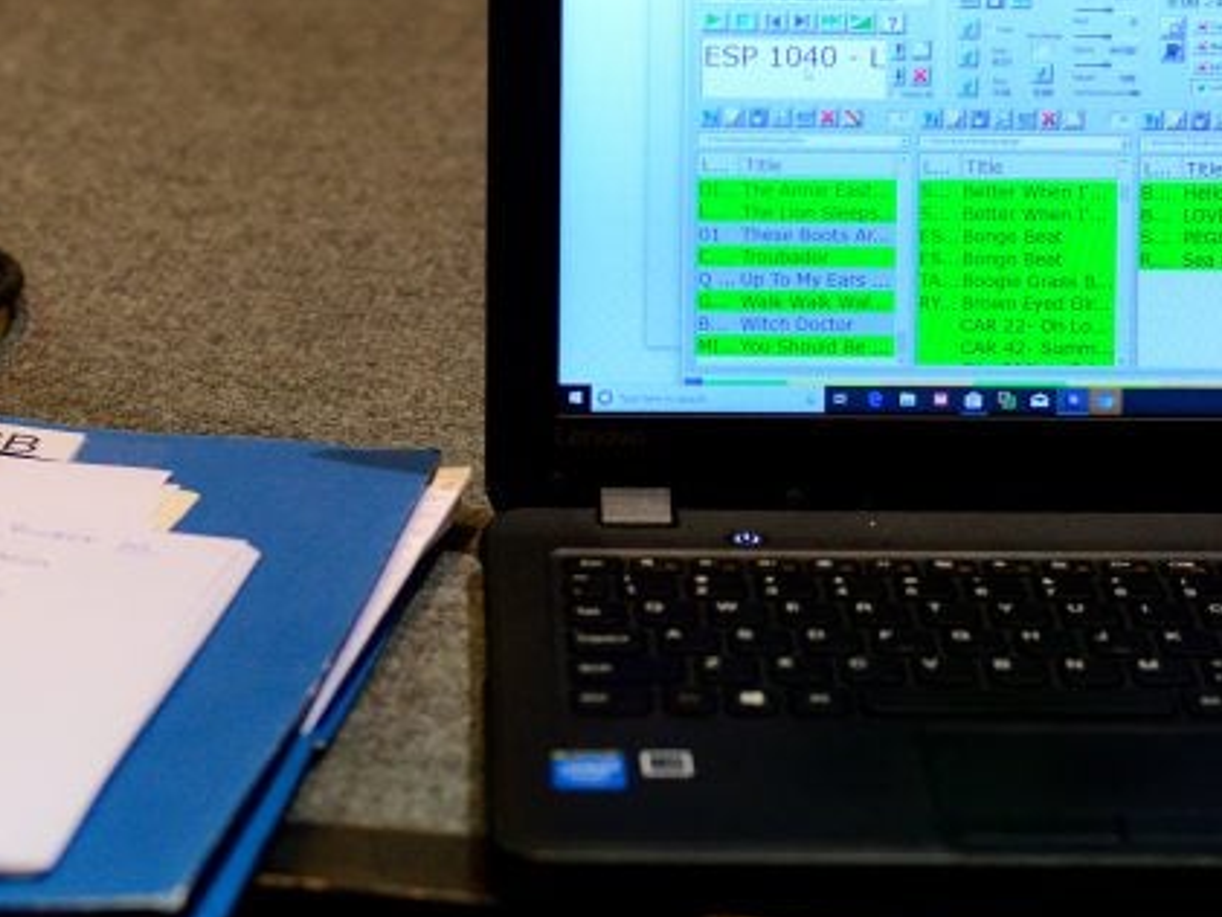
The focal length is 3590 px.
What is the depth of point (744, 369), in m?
1.011
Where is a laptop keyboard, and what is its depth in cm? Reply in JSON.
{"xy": [1052, 639], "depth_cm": 95.4}
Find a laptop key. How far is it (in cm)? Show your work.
Position in the image: (1017, 703)
Opposite edges: (860, 700), (1174, 703)
Size in pixels = sqrt((1174 - 860)**2 + (703 - 700)**2) = 314 px
Real size ~ 8.1 cm
Depth = focal length * real size / size in pixels = 3590 * 8.1 / 314 = 92.6 cm
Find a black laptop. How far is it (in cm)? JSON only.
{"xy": [1008, 329], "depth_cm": 101.4}
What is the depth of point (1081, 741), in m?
0.920
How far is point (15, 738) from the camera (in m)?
0.903
